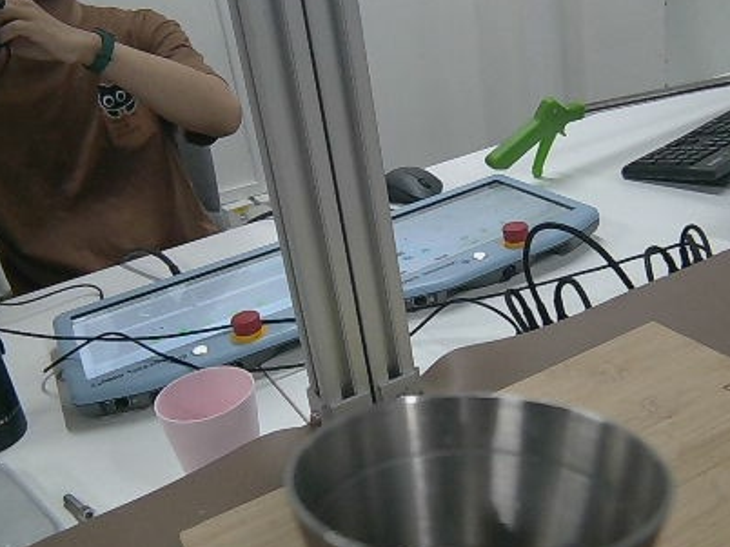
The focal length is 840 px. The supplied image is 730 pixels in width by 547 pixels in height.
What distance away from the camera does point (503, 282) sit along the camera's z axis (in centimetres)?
90.9

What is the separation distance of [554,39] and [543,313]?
2030 mm

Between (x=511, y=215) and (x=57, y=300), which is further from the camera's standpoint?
(x=57, y=300)

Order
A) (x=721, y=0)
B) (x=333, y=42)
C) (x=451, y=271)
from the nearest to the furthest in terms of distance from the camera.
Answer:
(x=333, y=42), (x=451, y=271), (x=721, y=0)

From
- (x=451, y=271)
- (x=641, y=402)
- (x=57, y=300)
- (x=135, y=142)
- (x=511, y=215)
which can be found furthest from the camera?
(x=135, y=142)

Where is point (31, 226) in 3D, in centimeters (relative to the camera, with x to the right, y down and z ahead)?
(-54.7, -7.7, 141.1)

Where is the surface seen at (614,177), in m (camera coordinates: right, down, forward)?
(0.344, -0.133, 1.154)

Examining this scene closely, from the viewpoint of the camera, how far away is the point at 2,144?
136.5 cm

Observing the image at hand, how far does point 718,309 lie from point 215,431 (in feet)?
1.218

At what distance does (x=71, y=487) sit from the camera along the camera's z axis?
0.705 metres

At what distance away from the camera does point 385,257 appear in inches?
19.41

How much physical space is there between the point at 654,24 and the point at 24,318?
6.031 feet

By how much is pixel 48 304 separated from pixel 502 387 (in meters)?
0.728

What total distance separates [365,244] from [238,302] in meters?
0.449

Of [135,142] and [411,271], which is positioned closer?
[411,271]

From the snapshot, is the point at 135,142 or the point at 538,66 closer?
the point at 135,142

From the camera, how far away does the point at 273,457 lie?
1.668 feet

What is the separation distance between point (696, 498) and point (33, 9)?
3.120ft

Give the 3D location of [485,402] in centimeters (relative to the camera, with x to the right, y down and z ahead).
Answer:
(3.8, 4.0, 26.1)

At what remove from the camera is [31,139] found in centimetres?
137.8

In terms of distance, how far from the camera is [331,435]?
24.8cm

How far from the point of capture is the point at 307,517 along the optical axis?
214 millimetres

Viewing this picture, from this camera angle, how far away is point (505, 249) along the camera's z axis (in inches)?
36.15
